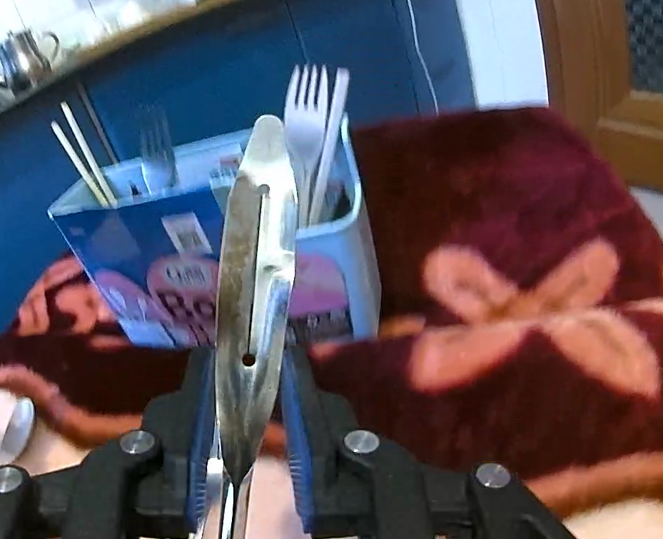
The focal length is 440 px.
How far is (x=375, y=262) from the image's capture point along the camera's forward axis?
0.282m

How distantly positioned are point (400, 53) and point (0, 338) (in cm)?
114.0

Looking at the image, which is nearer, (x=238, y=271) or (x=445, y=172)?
(x=238, y=271)

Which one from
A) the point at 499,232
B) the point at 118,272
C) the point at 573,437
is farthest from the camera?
the point at 499,232

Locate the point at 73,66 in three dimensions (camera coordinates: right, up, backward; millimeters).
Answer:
(-380, 312, -527)

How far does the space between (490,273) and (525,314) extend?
0.039m

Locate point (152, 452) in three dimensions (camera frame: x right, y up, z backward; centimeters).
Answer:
(-3.2, -3.5, -7.3)

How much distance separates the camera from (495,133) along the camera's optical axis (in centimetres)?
41.6

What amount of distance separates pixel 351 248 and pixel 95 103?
58.9 centimetres

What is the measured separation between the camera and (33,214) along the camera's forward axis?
56.9 centimetres

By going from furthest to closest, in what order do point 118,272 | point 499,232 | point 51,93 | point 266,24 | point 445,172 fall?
1. point 266,24
2. point 51,93
3. point 445,172
4. point 499,232
5. point 118,272

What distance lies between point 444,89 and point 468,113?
95.0cm

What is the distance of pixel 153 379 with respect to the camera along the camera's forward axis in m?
0.257

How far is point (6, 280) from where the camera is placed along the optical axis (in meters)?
0.562

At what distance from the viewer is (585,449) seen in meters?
0.162

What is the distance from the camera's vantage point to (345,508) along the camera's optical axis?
7.2 centimetres

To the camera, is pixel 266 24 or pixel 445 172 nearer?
pixel 445 172

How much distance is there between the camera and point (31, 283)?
59.6 cm

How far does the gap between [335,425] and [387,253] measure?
0.232 meters

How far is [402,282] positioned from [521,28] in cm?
131.6

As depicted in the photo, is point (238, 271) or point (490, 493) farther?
point (238, 271)

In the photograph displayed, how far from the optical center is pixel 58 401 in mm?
253

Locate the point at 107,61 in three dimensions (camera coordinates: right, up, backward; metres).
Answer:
(-0.350, 0.339, -0.581)
